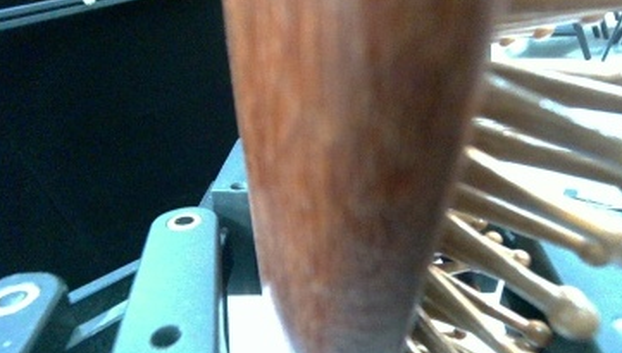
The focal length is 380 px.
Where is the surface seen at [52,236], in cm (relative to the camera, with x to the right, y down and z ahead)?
(-75.5, 17.6, 111.5)

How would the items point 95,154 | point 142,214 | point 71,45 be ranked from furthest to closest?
point 142,214
point 95,154
point 71,45

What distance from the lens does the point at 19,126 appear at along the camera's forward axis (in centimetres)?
97.7

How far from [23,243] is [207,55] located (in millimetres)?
754

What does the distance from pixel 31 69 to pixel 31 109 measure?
0.103 metres

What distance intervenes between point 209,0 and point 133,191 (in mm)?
634

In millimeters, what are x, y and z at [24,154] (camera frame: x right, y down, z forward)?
(-759, -60, 1008)

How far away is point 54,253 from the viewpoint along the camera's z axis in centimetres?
113.3

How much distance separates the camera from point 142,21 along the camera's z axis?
1.034 metres

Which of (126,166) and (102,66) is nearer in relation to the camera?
(102,66)

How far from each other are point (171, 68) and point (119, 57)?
0.139m

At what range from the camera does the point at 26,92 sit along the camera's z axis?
0.952 m

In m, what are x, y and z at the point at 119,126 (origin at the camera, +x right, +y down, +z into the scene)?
(-0.558, -0.147, 1.103)

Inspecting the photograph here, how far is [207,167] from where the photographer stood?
4.219 ft

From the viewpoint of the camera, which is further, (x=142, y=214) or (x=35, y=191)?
(x=142, y=214)

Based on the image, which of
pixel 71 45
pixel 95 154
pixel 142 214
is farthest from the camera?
pixel 142 214

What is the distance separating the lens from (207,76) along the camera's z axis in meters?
1.185

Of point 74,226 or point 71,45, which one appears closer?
point 71,45

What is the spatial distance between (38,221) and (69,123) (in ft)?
0.987

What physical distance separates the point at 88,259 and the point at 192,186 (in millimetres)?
378

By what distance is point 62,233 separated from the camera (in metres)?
1.127

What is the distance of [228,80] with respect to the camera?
1226mm

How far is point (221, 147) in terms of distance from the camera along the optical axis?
1288mm
